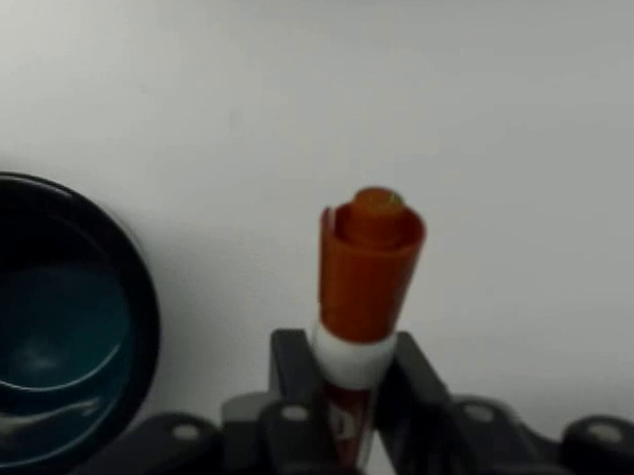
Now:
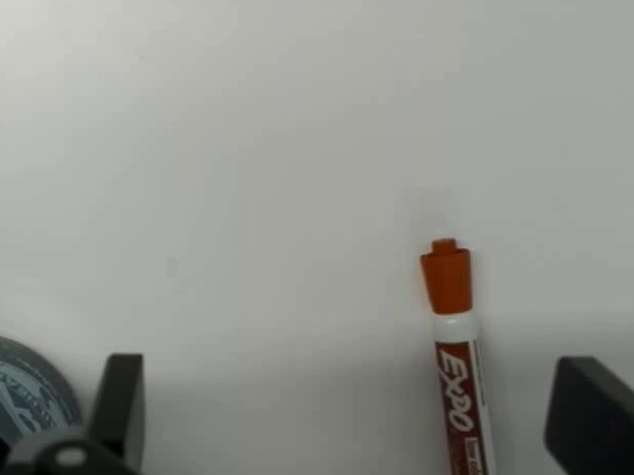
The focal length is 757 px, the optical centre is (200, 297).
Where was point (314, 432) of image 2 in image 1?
hidden
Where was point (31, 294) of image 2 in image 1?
[103, 154]
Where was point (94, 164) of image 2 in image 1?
[161, 25]
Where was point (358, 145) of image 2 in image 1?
[406, 0]
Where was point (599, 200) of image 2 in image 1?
[625, 47]
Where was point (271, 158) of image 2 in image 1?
[326, 15]
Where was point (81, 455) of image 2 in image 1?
on the gripper
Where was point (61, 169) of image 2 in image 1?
[130, 31]
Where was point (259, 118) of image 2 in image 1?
out of view
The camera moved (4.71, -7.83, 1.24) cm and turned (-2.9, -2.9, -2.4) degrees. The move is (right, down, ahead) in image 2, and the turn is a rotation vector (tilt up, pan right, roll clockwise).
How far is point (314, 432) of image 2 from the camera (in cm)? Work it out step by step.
Match in image 1: hidden, so can't triangulate
Estimated depth ≈ 32.2 cm
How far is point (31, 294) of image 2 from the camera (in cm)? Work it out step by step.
Match in image 1: (103, 154)
Lens distortion: small
Corrected for the turn = (103, 154) rotated by (2.9, 2.9, 2.4) degrees = (148, 112)
Parallax in y = 112 - 294 = -182 px
Pixels from centre = 112 - 297 = -185 px
Depth = (focal length × move down - pixels from centre × move ahead) / parallax = (757 × (-7.83) - (-185) × 1.24) / (-182) = (-5927.31 - (-229.4)) / (-182) = -5697.91 / (-182) = 31.3 cm
